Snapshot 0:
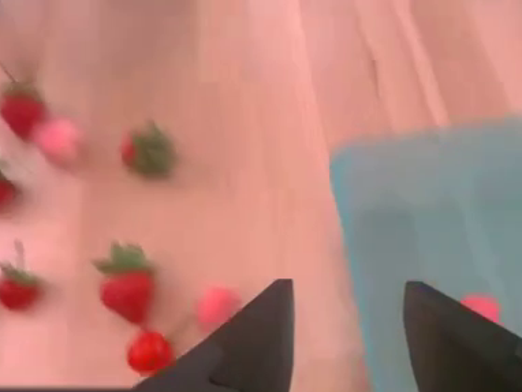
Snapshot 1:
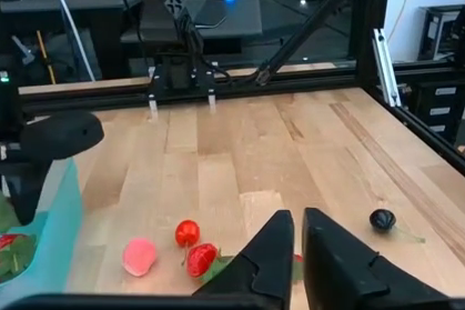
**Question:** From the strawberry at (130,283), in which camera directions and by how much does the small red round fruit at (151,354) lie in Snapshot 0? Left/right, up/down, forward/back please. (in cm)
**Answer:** right 1.7 cm, down 4.0 cm and back 1.3 cm

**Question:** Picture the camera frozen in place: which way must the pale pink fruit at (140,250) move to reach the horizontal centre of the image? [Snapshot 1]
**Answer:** right

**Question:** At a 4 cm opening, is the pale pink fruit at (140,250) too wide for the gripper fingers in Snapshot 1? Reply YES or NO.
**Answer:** NO

